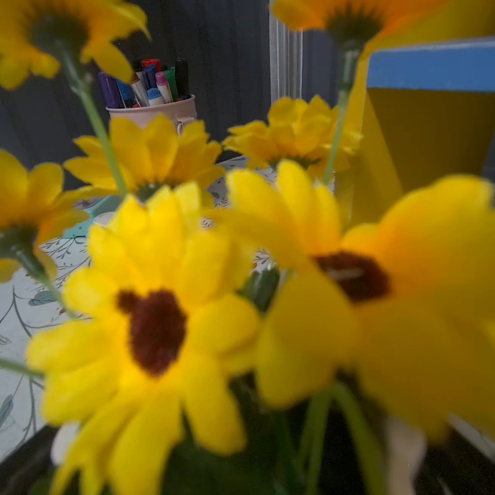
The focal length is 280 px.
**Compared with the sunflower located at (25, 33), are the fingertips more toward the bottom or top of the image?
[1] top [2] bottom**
2

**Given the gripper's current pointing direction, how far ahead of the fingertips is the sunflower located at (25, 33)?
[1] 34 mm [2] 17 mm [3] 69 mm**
1

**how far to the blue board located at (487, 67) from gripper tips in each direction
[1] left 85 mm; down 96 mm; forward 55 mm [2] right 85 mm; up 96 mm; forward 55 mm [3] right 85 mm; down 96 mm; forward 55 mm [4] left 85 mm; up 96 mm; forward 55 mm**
2

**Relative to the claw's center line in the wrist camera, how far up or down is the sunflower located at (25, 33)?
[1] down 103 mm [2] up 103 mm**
2

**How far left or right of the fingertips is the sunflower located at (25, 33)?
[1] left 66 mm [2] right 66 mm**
1

